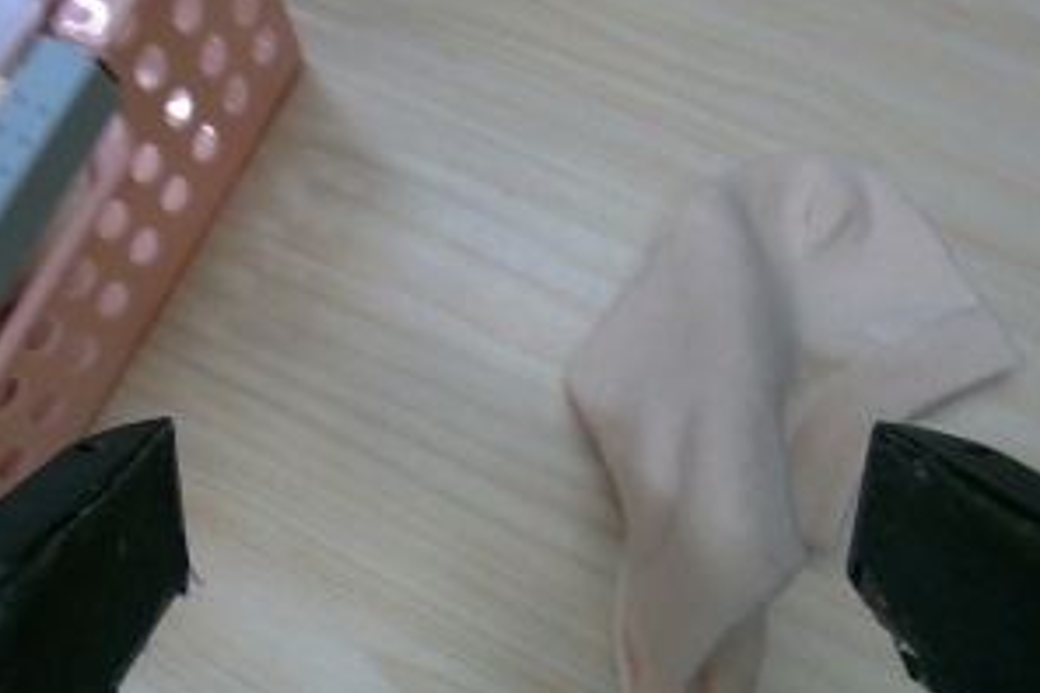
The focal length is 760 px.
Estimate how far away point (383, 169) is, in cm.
20.7
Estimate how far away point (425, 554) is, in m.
0.185
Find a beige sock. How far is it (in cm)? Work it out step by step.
Position in the image: (800, 327)
Endpoints: (617, 612), (903, 205)
Size in pixels = √((903 - 617)² + (612 - 205)²) = 497 px
True size ≈ 12.3 cm
Depth = focal length · true size / size in pixels = 760 · 12.3 / 497 = 18.8 cm
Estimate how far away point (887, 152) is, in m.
0.195
